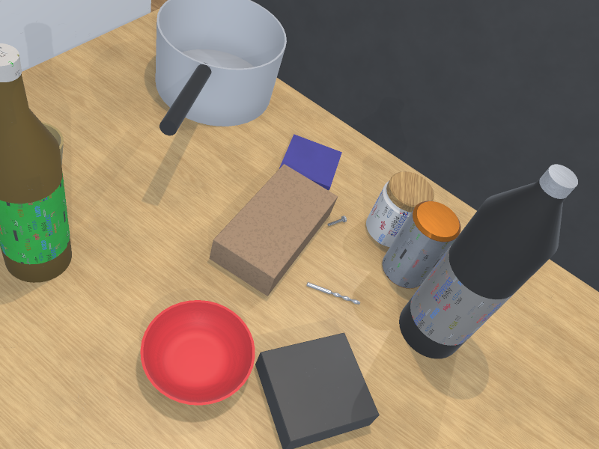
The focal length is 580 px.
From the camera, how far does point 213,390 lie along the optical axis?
65.4cm

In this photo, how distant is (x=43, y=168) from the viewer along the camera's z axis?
0.56 meters

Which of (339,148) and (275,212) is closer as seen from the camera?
(275,212)

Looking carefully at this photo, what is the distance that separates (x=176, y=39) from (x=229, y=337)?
0.54 metres

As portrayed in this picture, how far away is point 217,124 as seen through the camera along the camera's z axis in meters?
0.92

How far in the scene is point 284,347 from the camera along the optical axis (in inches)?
26.68

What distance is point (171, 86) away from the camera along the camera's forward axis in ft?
2.93

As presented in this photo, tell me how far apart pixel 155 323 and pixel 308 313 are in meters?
0.20

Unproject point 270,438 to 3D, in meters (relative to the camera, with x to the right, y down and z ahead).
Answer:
(-0.032, 0.239, 0.645)

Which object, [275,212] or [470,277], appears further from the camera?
[275,212]

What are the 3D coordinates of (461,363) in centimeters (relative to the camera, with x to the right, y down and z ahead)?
(21.4, 18.3, 76.4)

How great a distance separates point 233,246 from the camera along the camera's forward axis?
736 mm

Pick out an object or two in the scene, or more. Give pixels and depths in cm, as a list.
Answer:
- can (421, 244): 74.0 cm
- pot (218, 45): 102.9 cm
- bottle (487, 264): 60.6 cm
- jar (397, 205): 79.0 cm

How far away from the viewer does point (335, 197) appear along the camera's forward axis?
2.725 ft

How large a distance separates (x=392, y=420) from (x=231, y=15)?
2.278ft

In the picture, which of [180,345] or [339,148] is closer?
[180,345]

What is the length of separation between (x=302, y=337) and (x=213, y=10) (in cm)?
57.8

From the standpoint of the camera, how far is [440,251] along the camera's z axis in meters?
0.74
